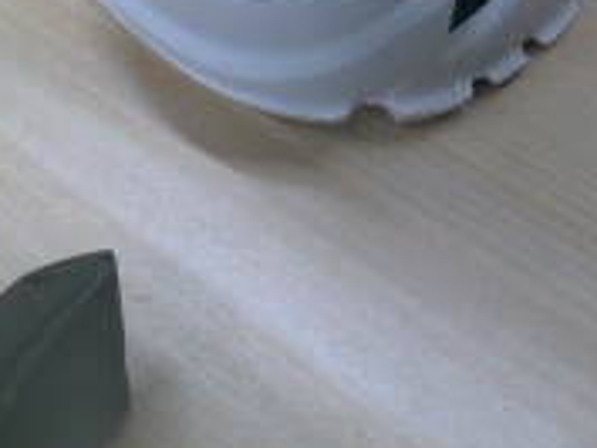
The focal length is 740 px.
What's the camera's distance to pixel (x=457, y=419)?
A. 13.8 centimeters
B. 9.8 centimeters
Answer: B
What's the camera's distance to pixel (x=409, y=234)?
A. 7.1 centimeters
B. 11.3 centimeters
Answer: B
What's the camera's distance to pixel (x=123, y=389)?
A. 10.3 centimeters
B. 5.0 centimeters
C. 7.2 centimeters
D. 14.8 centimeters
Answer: A
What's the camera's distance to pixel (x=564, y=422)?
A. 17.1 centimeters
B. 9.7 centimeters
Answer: B
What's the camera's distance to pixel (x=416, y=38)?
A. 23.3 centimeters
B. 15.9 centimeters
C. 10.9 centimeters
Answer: C
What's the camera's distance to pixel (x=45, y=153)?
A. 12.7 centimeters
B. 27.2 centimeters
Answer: A
